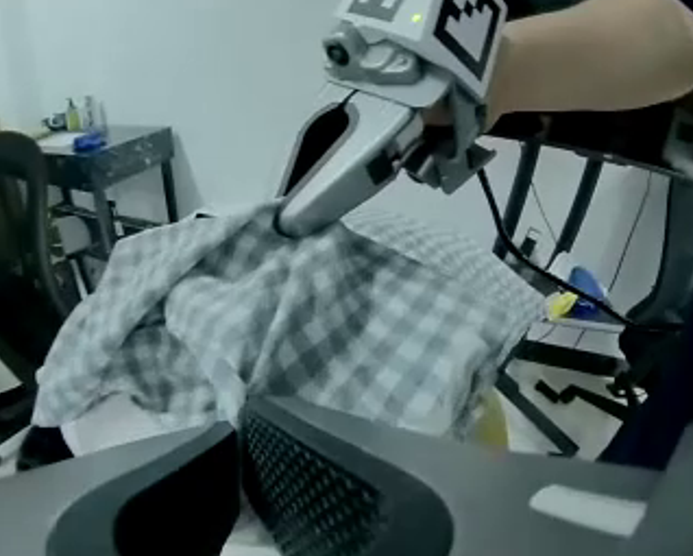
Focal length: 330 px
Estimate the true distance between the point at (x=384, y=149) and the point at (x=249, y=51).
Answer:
About 1225 millimetres apart.
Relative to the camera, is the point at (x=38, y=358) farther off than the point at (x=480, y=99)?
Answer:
Yes
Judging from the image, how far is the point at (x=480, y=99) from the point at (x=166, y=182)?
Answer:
Looks like 1527 millimetres.
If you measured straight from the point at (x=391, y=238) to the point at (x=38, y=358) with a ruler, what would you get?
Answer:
About 756 millimetres.
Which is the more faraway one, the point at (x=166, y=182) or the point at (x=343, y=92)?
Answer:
That's the point at (x=166, y=182).
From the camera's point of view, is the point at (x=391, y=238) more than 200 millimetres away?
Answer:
Yes
